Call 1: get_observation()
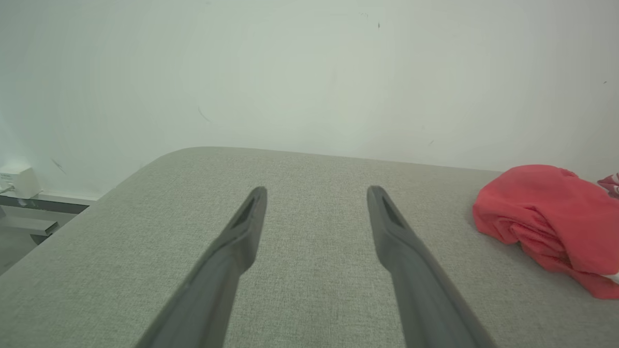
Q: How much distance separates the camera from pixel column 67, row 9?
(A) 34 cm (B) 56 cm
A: (B) 56 cm
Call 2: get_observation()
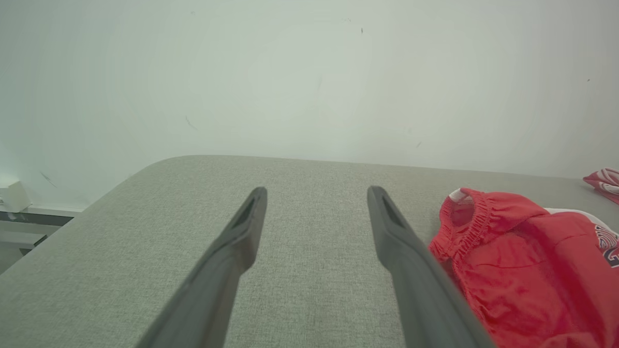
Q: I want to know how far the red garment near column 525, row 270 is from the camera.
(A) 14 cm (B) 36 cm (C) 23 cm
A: (C) 23 cm
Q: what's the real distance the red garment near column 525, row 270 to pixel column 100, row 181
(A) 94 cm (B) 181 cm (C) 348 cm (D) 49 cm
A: (A) 94 cm
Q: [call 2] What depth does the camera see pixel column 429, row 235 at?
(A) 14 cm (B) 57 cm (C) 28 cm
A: (C) 28 cm
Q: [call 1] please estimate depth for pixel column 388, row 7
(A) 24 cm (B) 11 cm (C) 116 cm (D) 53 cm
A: (D) 53 cm
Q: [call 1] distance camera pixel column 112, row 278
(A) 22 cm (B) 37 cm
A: (A) 22 cm
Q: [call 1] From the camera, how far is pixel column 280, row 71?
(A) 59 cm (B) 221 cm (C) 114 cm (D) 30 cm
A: (A) 59 cm
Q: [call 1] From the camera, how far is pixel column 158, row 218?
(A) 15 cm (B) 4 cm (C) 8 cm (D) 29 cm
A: (D) 29 cm
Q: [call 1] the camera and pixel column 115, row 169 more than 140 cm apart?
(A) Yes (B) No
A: (B) No
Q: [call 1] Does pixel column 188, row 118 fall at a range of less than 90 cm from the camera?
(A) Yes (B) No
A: (A) Yes
